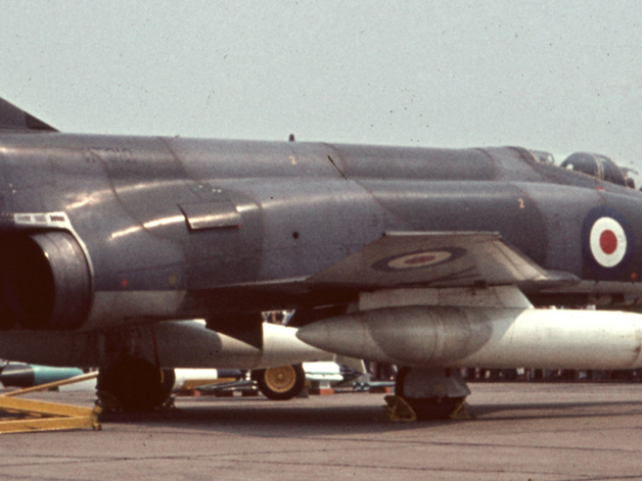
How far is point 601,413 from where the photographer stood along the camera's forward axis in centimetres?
1789

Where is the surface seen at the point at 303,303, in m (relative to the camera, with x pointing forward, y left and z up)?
(16.61, 0.20, -0.71)

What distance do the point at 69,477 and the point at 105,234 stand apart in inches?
231

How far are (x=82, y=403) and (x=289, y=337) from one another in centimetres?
293

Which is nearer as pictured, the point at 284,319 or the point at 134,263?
the point at 134,263

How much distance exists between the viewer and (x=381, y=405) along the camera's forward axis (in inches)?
808

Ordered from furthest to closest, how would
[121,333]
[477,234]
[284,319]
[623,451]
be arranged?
[284,319], [121,333], [477,234], [623,451]

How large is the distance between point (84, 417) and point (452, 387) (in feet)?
13.1

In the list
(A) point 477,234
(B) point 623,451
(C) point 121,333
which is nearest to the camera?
(B) point 623,451

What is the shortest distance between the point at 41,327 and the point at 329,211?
3631mm

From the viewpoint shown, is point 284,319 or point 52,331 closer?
point 52,331

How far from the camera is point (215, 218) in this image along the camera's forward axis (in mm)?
16476

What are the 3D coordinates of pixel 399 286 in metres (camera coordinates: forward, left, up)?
(15.86, -0.82, -0.49)

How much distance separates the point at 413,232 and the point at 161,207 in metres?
2.78

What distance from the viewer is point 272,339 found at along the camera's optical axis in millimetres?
19423

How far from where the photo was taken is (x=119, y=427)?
635 inches

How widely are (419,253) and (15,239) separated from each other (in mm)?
4218

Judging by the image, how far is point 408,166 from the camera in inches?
744

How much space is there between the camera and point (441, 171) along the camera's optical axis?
62.7ft

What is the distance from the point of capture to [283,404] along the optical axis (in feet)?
71.3

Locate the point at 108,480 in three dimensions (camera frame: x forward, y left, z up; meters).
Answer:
(9.91, 1.42, -1.62)

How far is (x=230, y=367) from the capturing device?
1894cm

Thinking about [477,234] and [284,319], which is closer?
[477,234]
